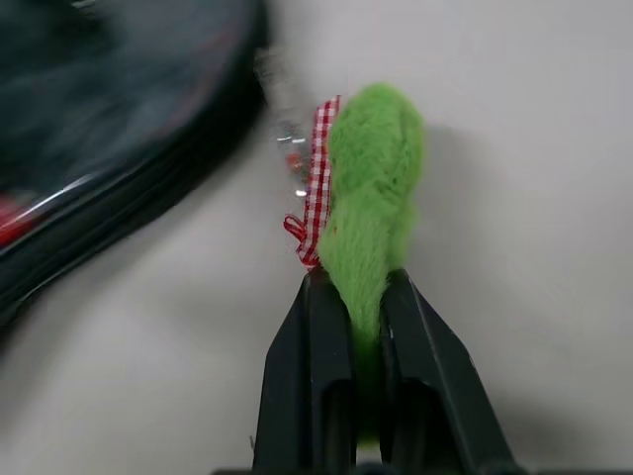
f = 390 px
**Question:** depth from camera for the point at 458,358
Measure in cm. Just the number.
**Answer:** 6.3

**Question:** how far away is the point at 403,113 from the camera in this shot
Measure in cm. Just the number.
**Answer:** 9.3

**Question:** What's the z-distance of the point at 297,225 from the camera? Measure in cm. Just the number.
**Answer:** 10.4

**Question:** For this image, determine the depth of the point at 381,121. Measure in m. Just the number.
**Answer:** 0.090

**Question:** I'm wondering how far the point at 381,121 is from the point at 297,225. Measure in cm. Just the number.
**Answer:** 3.4

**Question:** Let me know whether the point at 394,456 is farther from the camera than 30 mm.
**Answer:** Yep

